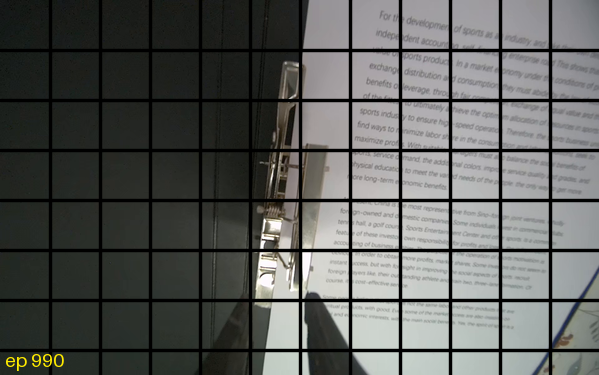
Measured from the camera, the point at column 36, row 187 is 0.112 metres away.
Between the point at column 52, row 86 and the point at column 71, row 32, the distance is 0.025 metres.
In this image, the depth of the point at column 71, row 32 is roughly 0.094 metres.
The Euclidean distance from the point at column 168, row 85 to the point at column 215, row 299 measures 0.120 metres.
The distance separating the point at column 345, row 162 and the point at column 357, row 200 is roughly 0.022 metres.
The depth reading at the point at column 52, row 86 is 0.100 metres.
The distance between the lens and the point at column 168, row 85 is 0.101 metres.
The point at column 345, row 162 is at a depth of 0.112 metres.
